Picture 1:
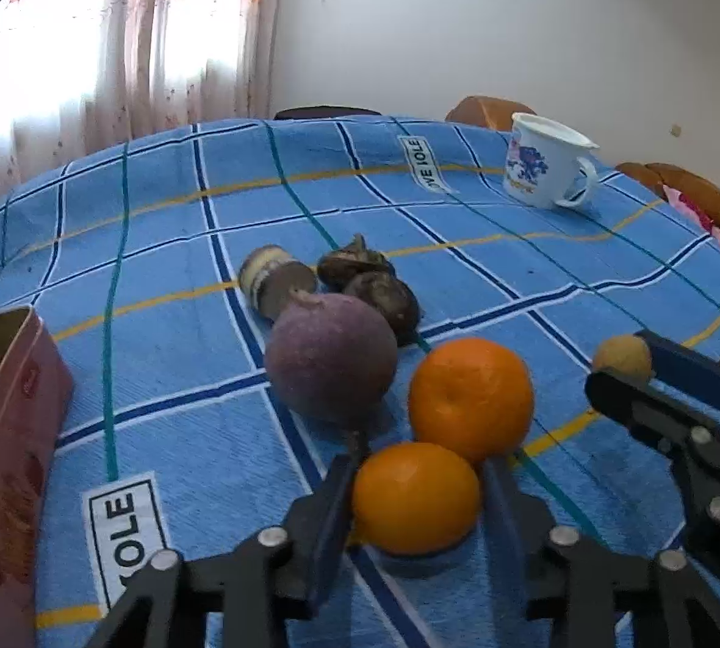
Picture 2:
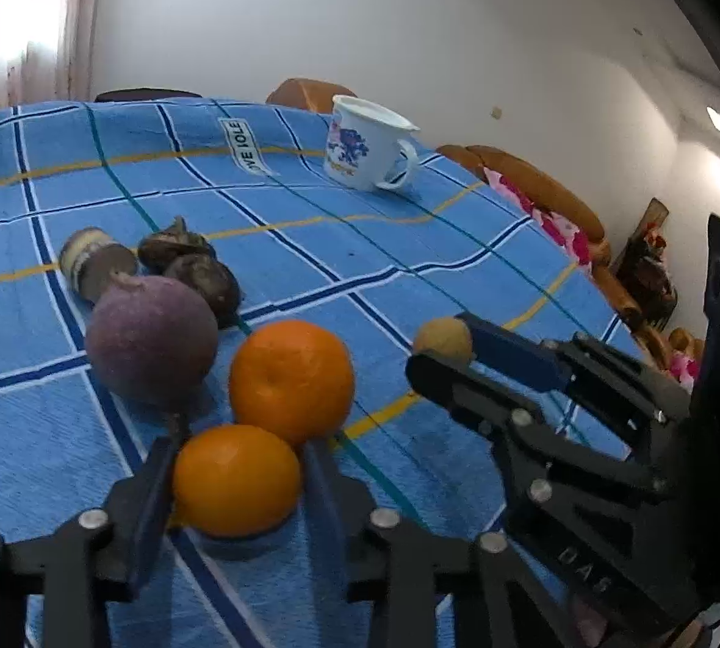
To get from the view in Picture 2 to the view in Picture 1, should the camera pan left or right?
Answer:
Left
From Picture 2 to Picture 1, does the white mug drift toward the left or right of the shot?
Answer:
Right
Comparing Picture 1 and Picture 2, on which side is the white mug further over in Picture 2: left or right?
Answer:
Left
